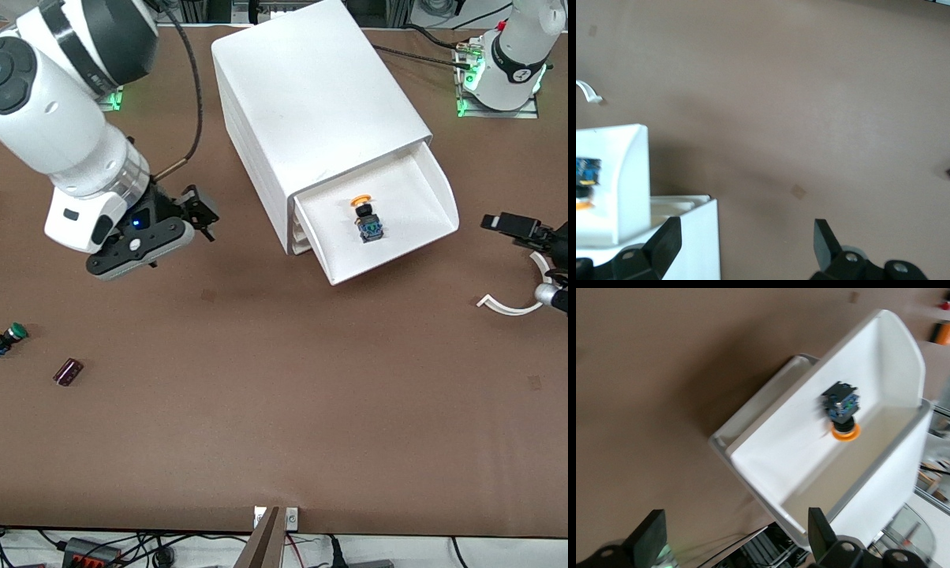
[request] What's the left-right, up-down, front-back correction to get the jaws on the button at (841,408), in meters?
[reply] Right: 0.14 m, up: 0.06 m, forward: 0.20 m.
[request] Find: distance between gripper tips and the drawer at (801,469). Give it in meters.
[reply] 0.26 m.
